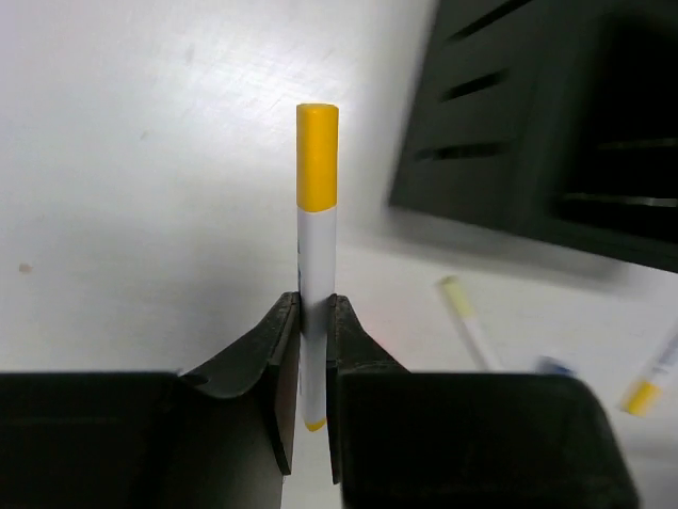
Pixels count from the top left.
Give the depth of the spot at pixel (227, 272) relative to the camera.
0.261 metres
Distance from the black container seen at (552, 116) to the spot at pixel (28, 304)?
0.282 metres
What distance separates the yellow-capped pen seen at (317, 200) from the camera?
0.124 metres
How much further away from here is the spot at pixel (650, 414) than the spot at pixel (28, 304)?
0.141 metres
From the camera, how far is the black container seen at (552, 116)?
0.151 metres
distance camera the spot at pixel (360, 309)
0.288 metres
